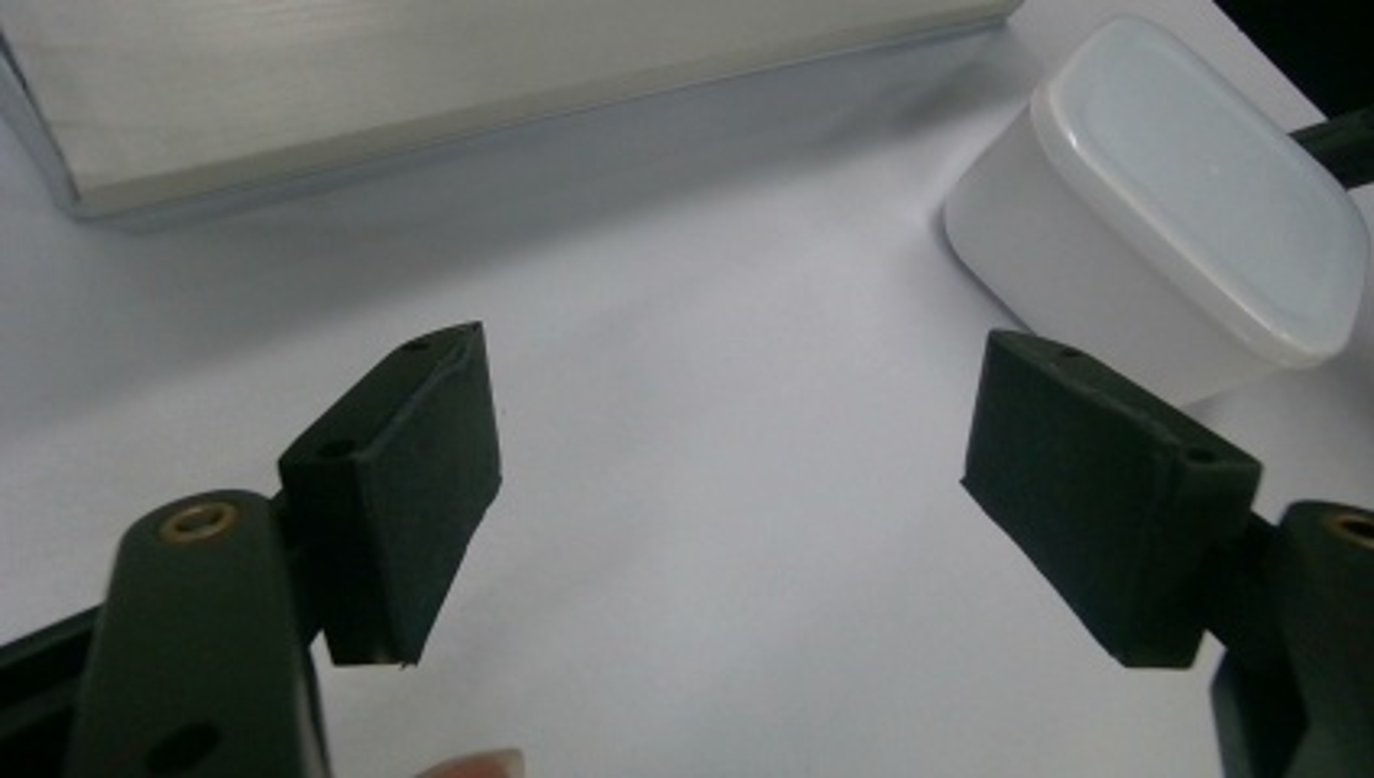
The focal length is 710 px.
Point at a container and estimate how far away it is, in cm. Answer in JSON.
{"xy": [1161, 235], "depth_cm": 21.2}
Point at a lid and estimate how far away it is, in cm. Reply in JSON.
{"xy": [1174, 160], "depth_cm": 22.7}
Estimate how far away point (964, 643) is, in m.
0.203
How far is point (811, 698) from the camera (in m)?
0.181
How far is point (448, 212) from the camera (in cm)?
20.4
